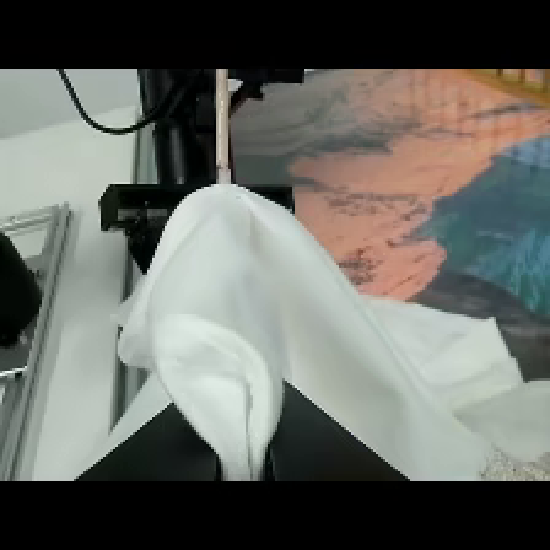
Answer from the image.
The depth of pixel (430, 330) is 45.6 cm.
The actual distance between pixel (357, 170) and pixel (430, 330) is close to 28.2 cm.
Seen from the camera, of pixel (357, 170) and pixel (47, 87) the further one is pixel (47, 87).
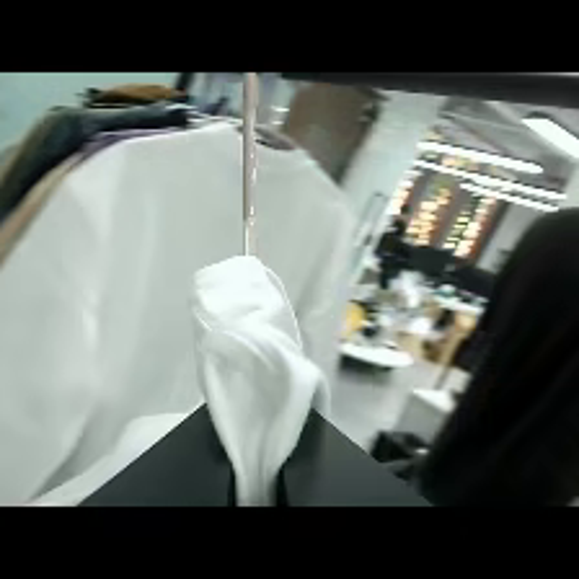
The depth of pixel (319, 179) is 78.1 cm.
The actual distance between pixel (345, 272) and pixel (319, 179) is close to 13.8 cm.
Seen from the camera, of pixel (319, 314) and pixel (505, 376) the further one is pixel (505, 376).
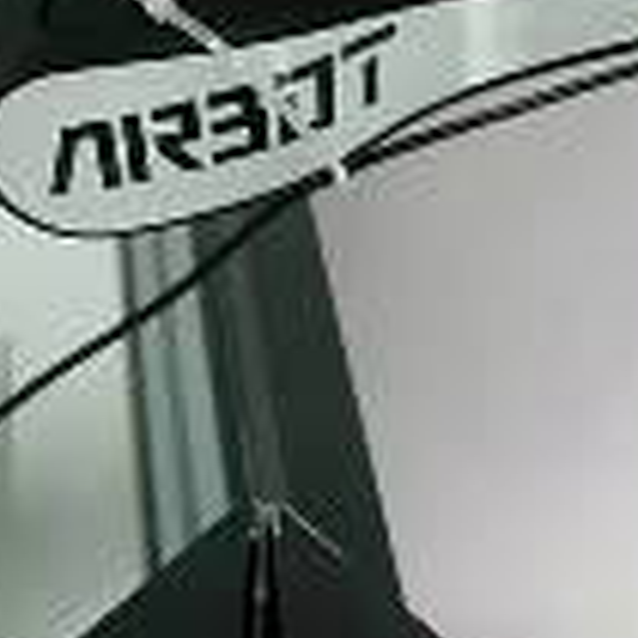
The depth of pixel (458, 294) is 68.4 cm.
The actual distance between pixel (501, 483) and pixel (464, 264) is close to 14.2 cm.
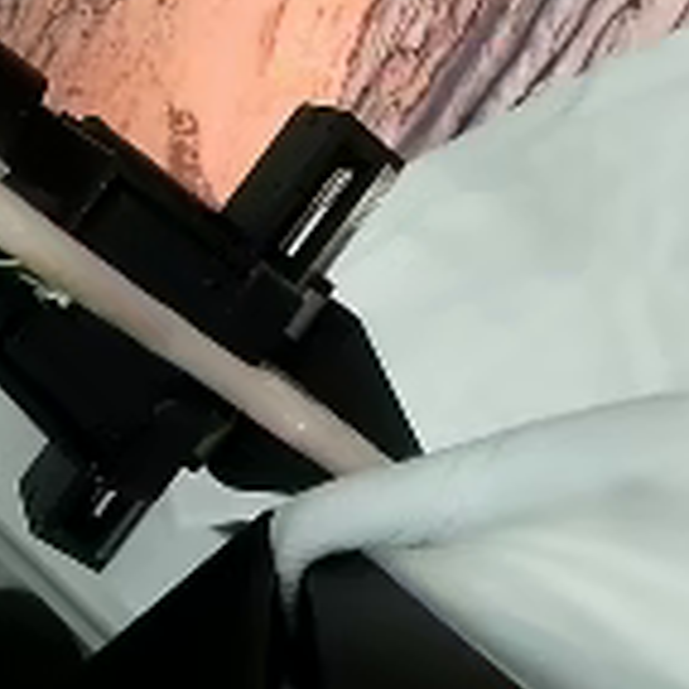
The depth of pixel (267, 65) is 49.4 cm.
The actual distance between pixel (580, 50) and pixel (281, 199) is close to 19.6 cm.
